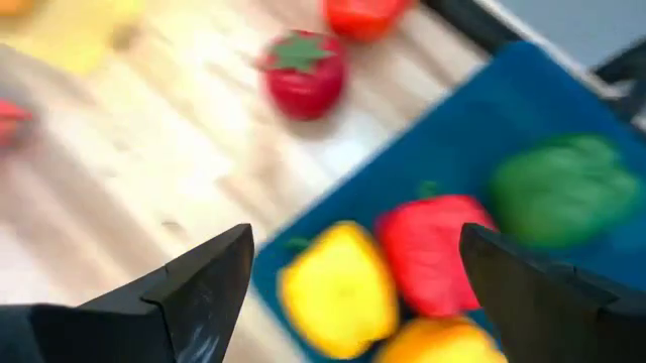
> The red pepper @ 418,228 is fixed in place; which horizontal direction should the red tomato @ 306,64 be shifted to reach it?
Right
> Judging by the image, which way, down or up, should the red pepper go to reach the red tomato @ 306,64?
Up
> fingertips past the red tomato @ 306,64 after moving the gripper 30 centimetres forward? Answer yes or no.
Yes
